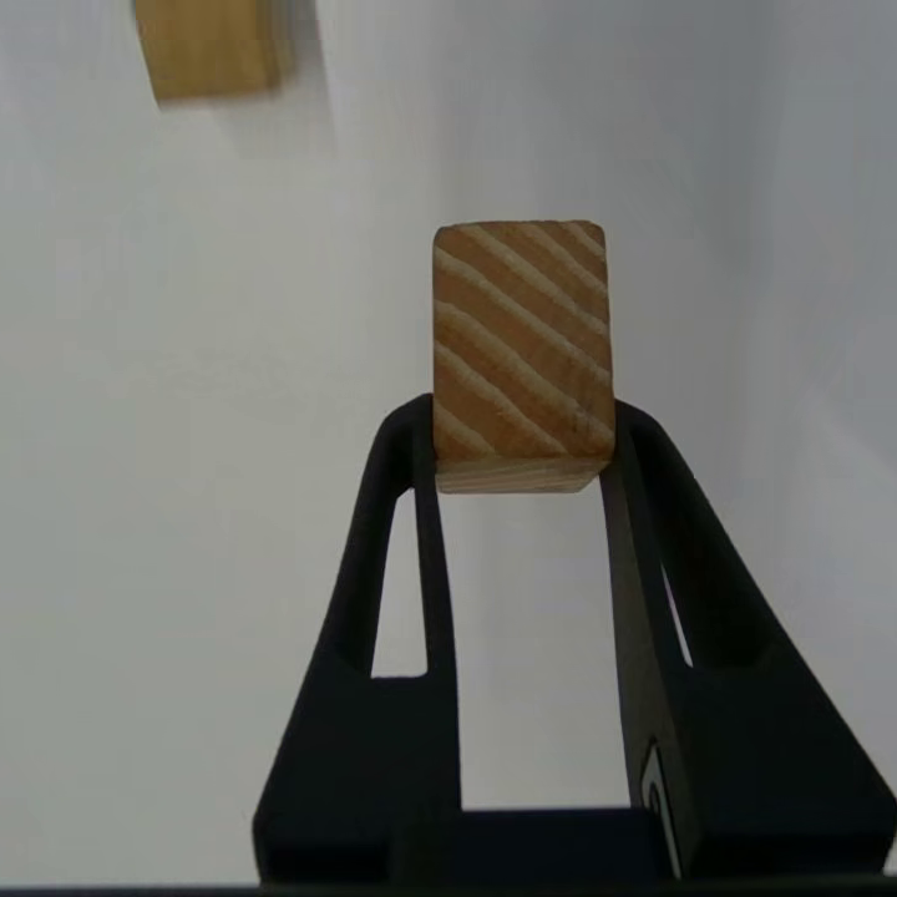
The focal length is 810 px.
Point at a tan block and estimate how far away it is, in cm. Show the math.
Location: (206, 44)
Edge pixels: (143, 51), (287, 51)
Size in the image = 287 - 143 = 144 px
Real size ~ 3.4 cm
Distance from the camera = focal length * real size / size in the image = 810 * 3.4 / 144 = 19.1 cm
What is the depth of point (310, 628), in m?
0.34
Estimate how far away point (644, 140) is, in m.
0.24
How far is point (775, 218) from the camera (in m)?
0.25
